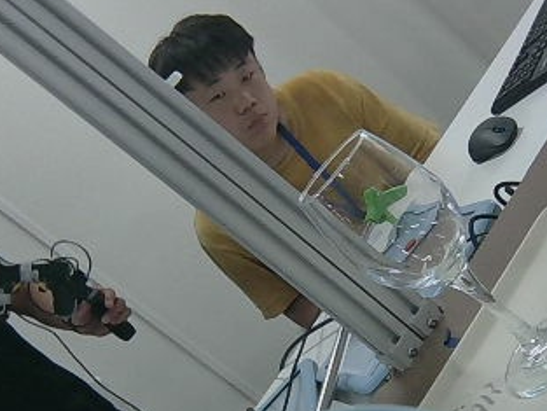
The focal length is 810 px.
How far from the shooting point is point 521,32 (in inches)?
62.95

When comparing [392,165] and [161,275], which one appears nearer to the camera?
[392,165]

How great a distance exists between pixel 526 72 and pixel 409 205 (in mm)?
909

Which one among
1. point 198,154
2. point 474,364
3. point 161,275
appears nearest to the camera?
point 474,364

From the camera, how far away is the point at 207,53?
4.894 ft

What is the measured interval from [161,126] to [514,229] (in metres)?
0.323

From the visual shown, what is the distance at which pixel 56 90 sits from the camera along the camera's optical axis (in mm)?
651

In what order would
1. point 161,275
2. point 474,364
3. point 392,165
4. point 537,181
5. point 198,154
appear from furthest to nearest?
point 161,275
point 537,181
point 198,154
point 474,364
point 392,165

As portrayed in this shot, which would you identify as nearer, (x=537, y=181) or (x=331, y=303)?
(x=331, y=303)

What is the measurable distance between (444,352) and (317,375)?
490 millimetres

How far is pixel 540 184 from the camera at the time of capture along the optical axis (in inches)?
29.20

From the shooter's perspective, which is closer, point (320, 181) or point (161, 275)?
point (320, 181)

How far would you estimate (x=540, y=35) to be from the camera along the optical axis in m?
1.385

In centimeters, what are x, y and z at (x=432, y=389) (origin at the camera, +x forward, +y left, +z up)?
(60.7, -12.2, -14.0)

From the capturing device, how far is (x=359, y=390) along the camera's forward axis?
0.972 meters

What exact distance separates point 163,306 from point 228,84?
117.2 cm

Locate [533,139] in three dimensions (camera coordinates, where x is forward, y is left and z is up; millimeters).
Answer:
(1148, -369, 94)

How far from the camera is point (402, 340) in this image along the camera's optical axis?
693mm

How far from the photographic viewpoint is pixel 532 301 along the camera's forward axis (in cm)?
60.0

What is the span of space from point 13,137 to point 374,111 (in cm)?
121.0

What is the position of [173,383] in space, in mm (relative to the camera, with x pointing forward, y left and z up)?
(2506, 309, -553)

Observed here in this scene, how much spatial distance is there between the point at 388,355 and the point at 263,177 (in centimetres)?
18.8

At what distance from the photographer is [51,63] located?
0.651 metres
